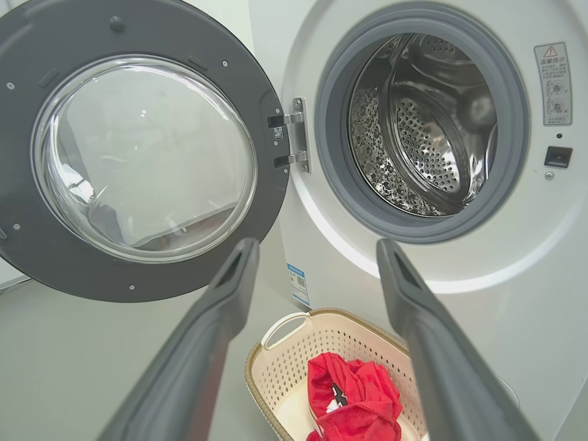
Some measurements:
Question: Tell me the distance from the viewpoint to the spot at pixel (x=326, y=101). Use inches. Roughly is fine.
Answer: 20 in from the camera.

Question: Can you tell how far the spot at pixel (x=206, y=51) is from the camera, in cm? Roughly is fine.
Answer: Depth: 41 cm.

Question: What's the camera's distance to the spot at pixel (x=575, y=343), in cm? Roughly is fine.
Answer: 32 cm.

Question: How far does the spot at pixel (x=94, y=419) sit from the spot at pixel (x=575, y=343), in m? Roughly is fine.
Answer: My estimate is 0.80 m.

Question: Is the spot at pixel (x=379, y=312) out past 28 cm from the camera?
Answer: Yes

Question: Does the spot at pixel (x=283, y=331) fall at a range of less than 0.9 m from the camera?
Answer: Yes

